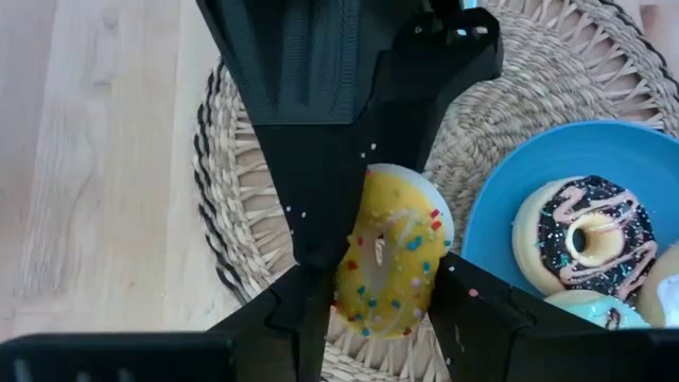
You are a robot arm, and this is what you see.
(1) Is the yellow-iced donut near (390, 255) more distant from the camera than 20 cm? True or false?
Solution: False.
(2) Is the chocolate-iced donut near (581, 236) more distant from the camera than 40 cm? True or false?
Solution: False.
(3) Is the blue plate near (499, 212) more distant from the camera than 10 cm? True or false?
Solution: True.
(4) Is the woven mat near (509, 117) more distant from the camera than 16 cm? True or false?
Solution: True.
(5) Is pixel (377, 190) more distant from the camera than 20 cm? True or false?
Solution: False.
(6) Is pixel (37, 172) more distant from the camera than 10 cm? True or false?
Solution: True.
